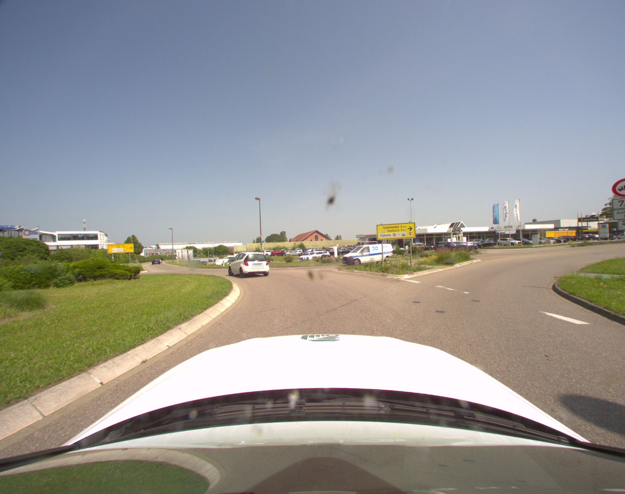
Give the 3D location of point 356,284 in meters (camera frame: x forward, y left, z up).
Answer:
(9.89, -1.88, -1.58)

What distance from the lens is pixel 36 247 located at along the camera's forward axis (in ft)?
109

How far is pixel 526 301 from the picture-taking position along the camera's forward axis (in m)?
6.28

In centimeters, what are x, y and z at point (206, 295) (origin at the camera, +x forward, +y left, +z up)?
(725, 326, -145)

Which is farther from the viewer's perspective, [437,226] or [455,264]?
[437,226]

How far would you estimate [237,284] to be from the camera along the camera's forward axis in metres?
11.2

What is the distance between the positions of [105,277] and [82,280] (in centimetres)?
95

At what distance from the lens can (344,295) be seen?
25.0 ft

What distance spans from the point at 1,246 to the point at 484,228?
8837cm

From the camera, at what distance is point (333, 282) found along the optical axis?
10.7 meters

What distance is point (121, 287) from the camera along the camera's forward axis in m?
9.98

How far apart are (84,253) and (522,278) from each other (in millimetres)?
54999

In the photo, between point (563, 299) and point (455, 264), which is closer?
point (563, 299)

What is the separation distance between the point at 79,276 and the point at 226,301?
11.0 metres

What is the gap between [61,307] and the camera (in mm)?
5848

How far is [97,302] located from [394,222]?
14.6 meters

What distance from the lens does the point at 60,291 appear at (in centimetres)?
914

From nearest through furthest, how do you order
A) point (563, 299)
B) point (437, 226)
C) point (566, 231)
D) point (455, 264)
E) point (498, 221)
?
point (563, 299)
point (455, 264)
point (498, 221)
point (437, 226)
point (566, 231)

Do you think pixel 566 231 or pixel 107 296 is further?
pixel 566 231

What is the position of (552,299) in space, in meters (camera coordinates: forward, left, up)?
(6.36, -6.64, -1.44)

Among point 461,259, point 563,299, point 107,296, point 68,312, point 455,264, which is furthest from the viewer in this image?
point 461,259

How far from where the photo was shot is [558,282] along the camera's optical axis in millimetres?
7883

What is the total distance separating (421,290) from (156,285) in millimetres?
10651
